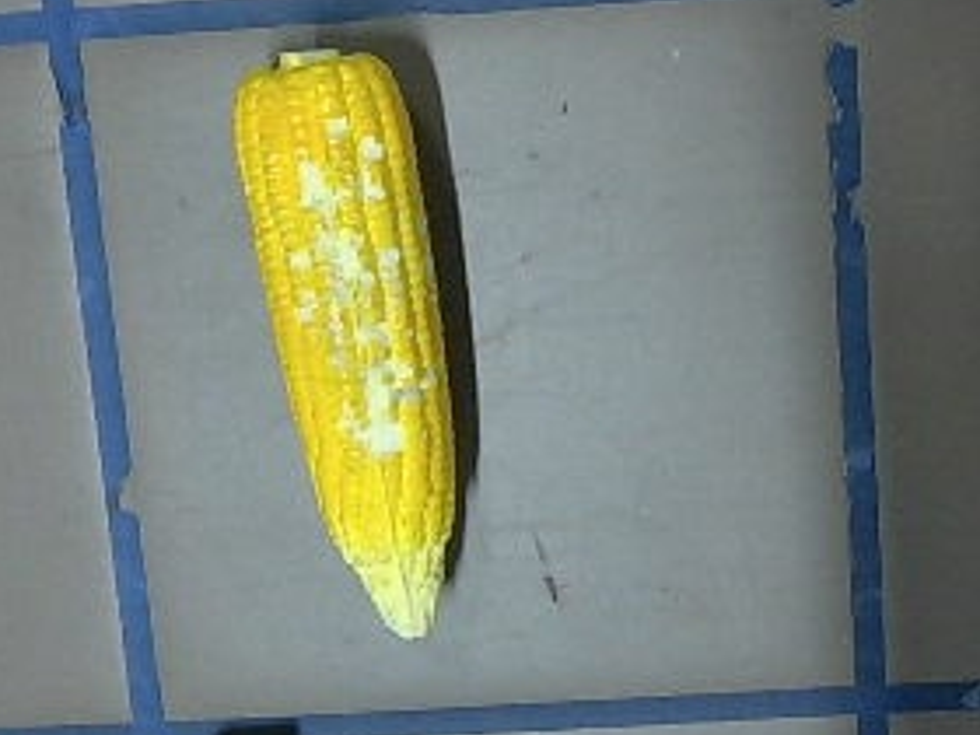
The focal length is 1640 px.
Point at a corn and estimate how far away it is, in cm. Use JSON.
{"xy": [327, 159], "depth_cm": 45.8}
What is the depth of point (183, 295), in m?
0.516
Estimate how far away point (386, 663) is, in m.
0.538
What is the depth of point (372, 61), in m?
0.474
